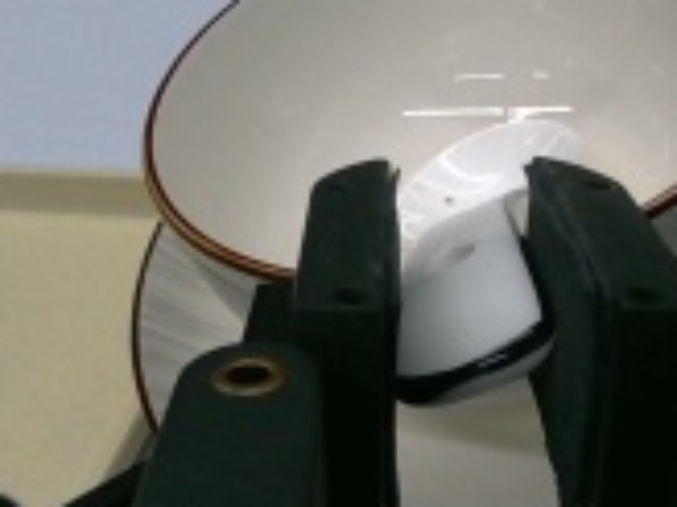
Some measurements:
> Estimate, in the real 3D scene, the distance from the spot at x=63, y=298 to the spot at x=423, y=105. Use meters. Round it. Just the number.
0.12
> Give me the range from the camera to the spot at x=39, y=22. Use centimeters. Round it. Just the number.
38
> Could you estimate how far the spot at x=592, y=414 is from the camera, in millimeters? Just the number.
78
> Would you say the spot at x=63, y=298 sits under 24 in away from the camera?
yes
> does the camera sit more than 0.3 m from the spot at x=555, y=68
no
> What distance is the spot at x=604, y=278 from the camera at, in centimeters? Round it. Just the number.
8
